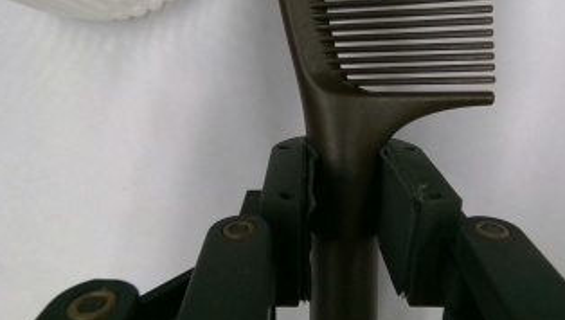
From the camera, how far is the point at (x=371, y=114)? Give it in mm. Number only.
94
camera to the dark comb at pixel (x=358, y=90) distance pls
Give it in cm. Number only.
9.5
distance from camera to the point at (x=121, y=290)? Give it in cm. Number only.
6.4
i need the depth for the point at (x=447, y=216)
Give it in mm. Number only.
73
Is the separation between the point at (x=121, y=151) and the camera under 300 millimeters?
yes
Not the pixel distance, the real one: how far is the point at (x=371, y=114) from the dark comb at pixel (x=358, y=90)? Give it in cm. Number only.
0.7
